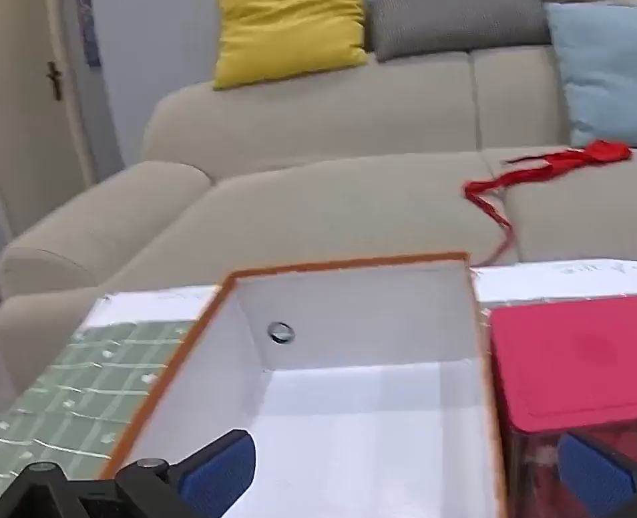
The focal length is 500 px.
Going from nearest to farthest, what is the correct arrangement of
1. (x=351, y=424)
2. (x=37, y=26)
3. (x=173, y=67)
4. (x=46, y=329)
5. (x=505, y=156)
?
1. (x=351, y=424)
2. (x=46, y=329)
3. (x=505, y=156)
4. (x=173, y=67)
5. (x=37, y=26)

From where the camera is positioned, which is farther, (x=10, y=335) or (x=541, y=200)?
(x=10, y=335)

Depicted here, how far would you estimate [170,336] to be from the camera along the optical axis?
600 mm

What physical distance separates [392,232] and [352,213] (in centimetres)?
10.7

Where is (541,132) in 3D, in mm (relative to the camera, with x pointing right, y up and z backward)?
(545, 331, -1140)

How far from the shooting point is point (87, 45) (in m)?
2.53

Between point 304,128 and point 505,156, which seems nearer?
point 505,156

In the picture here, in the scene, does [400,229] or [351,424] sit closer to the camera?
[351,424]

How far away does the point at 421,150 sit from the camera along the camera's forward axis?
1232 millimetres

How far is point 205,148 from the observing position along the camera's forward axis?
1376 millimetres

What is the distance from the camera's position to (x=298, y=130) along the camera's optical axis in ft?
4.26

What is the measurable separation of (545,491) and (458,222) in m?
0.58

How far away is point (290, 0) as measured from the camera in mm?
1286

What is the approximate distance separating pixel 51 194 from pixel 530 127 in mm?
2507

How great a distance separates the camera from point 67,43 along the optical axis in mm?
2583

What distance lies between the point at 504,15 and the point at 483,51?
0.390ft

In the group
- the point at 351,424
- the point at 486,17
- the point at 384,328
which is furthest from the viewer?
the point at 486,17

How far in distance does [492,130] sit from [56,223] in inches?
41.58

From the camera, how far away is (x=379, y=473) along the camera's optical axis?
347 millimetres

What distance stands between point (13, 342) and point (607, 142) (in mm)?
1290

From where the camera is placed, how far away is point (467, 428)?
1.205 feet

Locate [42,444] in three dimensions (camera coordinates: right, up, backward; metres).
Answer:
(-0.304, -0.183, -0.447)

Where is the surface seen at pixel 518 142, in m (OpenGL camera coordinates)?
(0.492, 0.304, -1.167)
